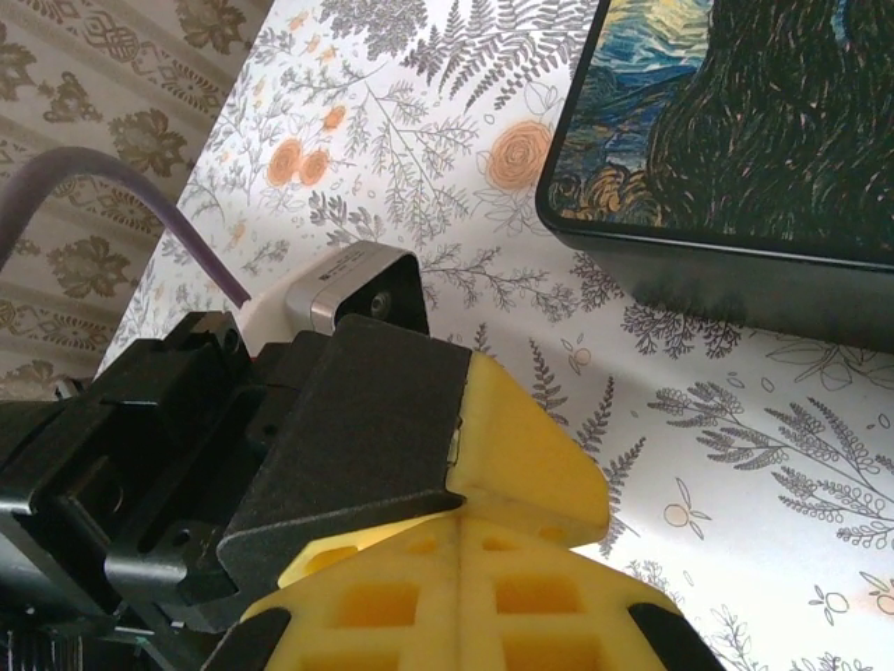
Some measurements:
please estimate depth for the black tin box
13.9 cm

